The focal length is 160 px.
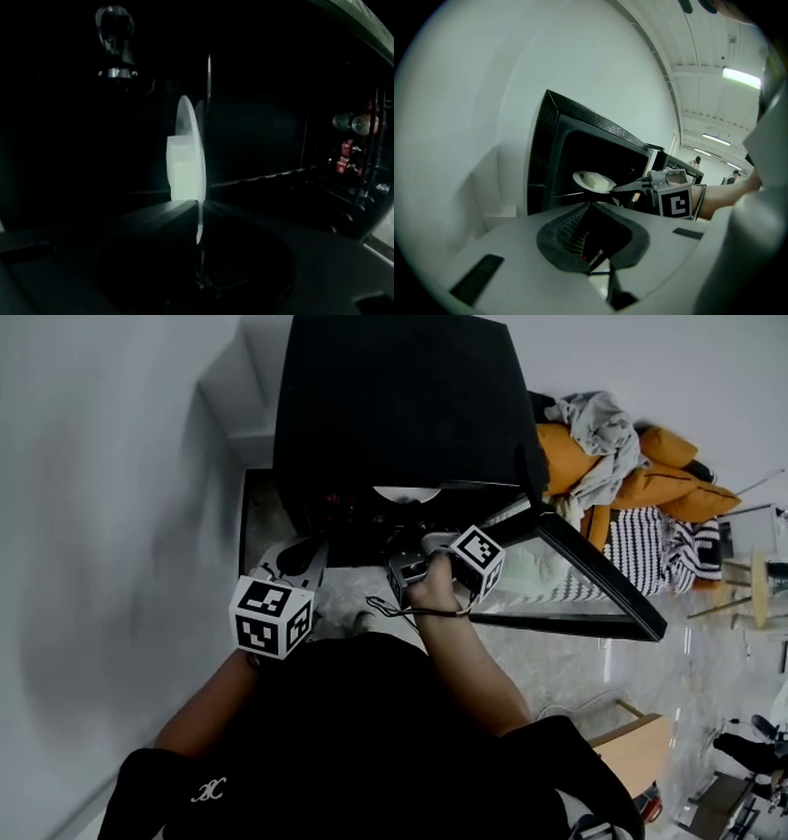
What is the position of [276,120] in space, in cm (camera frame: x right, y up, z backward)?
(22.2, 9.7, -41.7)

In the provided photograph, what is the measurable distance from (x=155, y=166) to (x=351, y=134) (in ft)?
1.96

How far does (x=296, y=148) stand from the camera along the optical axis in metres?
0.47

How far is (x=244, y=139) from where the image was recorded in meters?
0.42

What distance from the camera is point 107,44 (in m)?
0.09

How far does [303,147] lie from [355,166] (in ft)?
0.62

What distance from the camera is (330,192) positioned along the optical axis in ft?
1.29

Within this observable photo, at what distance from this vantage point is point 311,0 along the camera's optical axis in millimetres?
64

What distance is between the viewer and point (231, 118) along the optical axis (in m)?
0.39

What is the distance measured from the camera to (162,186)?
408 mm

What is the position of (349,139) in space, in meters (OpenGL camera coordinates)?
(0.491, 0.033, -0.411)

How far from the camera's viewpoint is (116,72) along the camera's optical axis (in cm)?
10.2

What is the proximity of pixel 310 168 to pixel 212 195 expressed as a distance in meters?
0.38

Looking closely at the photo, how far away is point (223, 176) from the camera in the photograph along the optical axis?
0.45 m

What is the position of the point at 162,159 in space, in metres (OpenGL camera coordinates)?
(-0.079, -0.006, -0.382)
